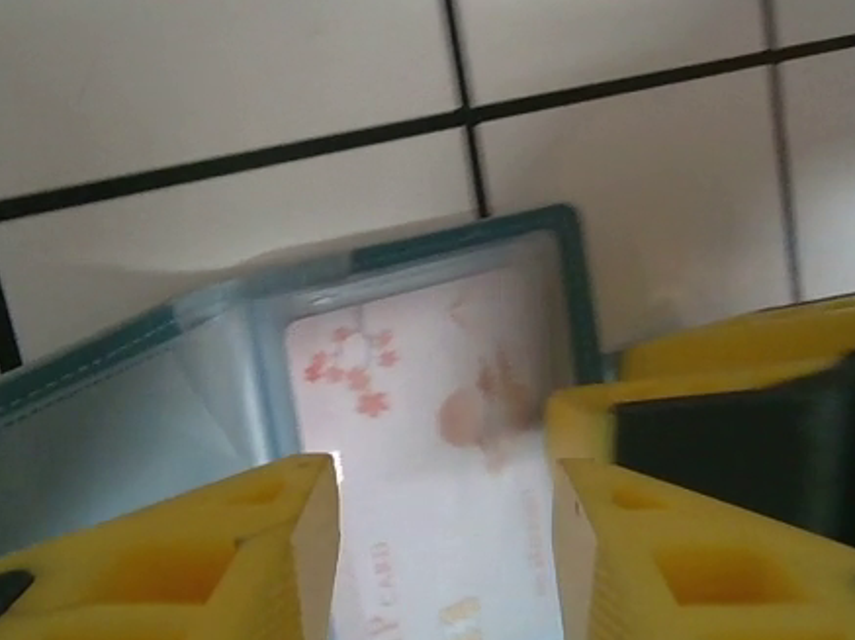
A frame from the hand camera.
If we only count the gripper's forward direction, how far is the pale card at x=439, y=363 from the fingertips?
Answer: About 6.9 cm.
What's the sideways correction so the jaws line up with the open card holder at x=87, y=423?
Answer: Left 6.3 cm.
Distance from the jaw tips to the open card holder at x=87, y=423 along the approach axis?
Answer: About 3.6 cm.
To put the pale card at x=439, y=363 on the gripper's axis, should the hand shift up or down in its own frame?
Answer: Down.
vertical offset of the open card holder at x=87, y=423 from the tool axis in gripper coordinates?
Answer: Down 2.1 cm.
